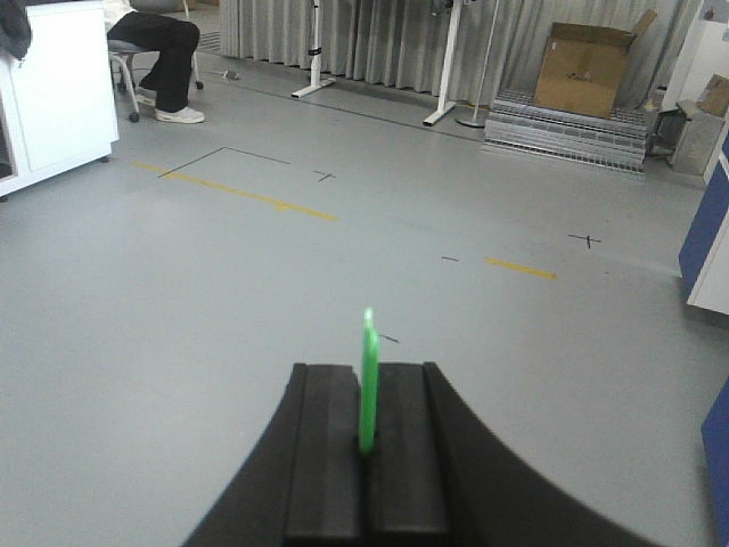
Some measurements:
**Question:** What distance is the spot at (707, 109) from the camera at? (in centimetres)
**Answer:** Approx. 339.2 cm.

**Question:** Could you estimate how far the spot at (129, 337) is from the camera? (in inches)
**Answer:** Approx. 65.7 in.

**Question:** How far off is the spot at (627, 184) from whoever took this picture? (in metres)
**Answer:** Approx. 3.240 m.

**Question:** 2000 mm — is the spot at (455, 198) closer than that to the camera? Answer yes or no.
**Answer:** No.

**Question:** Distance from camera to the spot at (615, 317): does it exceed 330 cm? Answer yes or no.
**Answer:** No.

